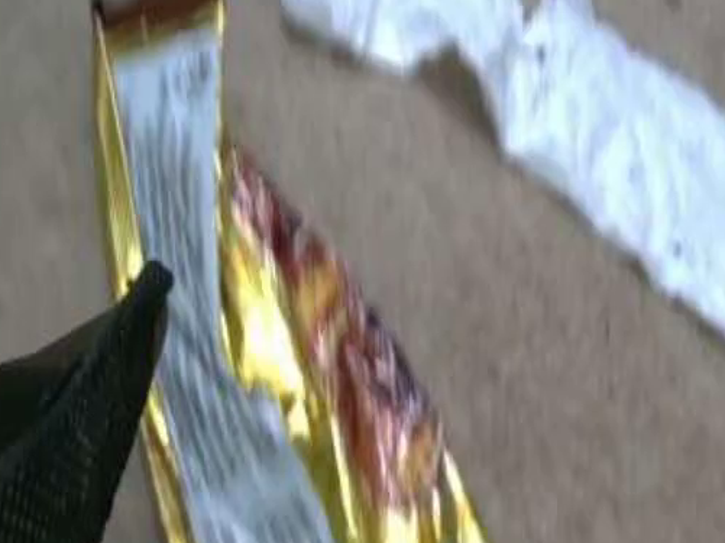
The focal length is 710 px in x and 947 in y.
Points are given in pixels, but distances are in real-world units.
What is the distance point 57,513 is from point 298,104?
145mm

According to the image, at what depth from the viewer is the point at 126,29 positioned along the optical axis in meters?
0.204

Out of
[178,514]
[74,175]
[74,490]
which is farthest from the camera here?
[74,175]

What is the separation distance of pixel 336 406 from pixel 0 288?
79mm

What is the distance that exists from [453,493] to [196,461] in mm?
59

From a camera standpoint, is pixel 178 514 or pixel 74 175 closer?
pixel 178 514

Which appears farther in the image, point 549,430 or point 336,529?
point 549,430

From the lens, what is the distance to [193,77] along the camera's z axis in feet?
0.643

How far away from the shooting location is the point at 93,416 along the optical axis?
0.313 ft

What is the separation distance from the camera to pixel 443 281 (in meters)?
0.204

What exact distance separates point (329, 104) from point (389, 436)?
88 mm

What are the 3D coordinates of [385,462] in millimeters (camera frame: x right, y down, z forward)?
(5, 34, 165)

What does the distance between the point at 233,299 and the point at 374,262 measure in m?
0.042

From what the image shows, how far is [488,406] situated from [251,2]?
126mm

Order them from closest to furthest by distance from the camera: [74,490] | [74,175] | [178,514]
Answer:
[74,490] → [178,514] → [74,175]

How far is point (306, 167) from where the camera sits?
206mm

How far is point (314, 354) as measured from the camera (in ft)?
0.568

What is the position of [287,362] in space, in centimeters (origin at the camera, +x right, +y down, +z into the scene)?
(-1.8, 1.7, 17.0)

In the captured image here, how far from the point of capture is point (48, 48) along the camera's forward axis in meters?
0.207

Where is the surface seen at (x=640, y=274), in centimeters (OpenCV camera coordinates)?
(9.7, 0.1, 24.0)

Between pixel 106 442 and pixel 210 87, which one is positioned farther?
pixel 210 87

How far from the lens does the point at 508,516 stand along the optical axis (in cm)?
17.4

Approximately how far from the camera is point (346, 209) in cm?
20.4
